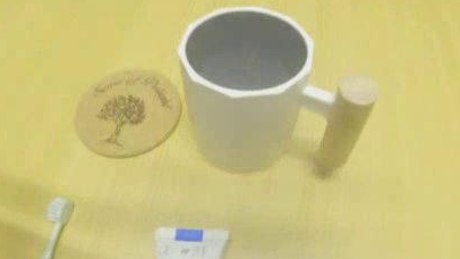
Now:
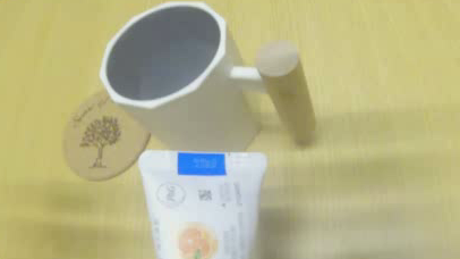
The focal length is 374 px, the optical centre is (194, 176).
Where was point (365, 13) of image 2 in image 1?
[396, 73]
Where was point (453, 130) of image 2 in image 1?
[449, 193]
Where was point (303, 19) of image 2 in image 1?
[341, 62]
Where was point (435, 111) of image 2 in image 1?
[437, 174]
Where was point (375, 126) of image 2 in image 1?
[385, 174]
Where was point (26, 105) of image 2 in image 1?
[42, 61]
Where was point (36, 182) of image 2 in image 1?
[32, 142]
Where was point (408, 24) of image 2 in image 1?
[430, 94]
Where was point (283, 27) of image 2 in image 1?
[322, 64]
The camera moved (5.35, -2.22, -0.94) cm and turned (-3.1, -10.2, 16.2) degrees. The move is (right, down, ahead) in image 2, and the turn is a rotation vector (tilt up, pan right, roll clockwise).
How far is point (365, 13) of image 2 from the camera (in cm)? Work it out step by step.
Match in image 1: (396, 73)
Lens distortion: too large to triangulate
Depth by eye ≈ 27.5 cm
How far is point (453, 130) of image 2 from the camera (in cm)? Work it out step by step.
Match in image 1: (449, 193)
Lens distortion: too large to triangulate
Depth by eye ≈ 21.4 cm
